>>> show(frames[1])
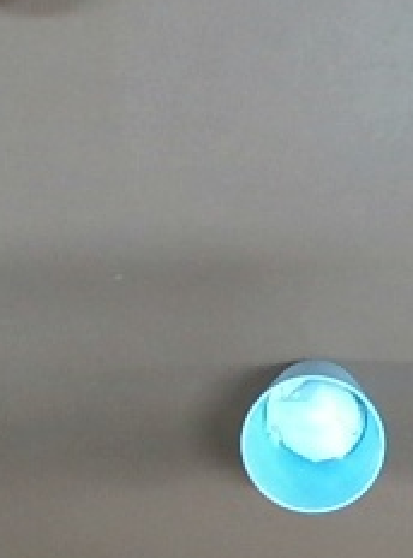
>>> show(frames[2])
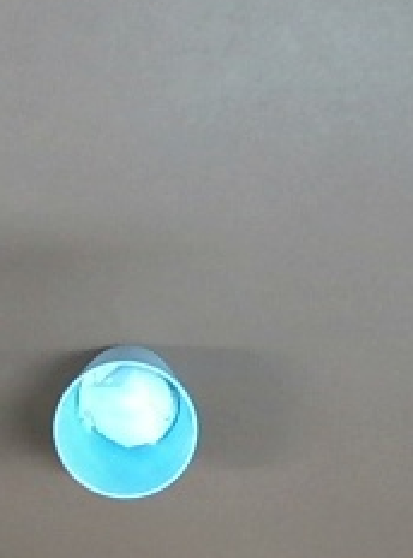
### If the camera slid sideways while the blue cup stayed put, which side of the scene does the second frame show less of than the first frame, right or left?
left

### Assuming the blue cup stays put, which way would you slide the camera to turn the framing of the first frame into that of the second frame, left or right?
right

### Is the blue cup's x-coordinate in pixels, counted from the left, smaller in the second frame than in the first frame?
yes

